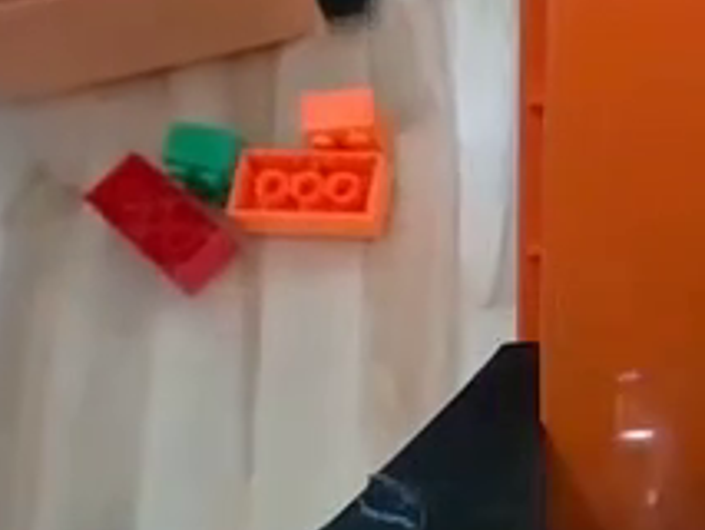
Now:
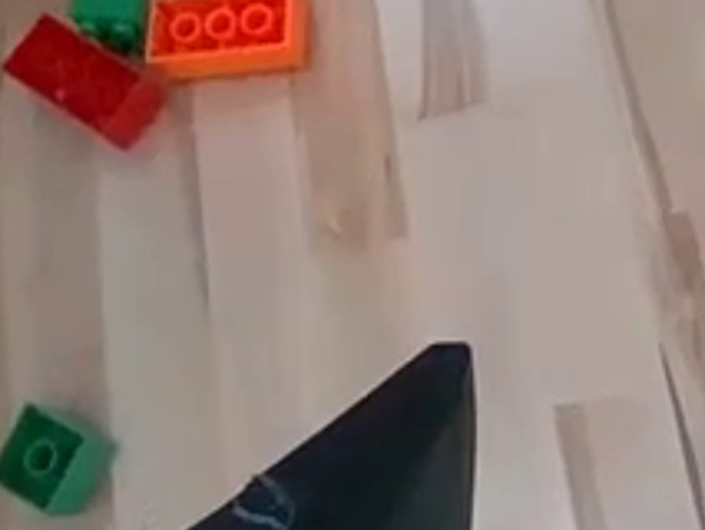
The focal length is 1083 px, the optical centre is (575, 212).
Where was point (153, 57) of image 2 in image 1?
[235, 210]
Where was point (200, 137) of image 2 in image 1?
[266, 294]
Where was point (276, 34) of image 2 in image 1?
[359, 204]
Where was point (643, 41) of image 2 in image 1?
out of view
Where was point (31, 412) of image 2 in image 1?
out of view
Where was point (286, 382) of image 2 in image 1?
out of view
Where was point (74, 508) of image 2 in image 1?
out of view
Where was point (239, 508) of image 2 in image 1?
on the gripper
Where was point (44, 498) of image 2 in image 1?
out of view
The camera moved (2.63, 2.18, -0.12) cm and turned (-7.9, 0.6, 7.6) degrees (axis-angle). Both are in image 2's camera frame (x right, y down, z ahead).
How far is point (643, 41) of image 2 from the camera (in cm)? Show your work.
In image 1: out of view, so can't triangulate
Depth ≈ 44.8 cm
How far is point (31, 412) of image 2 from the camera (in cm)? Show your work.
In image 1: out of view, so can't triangulate
Depth ≈ 41.4 cm
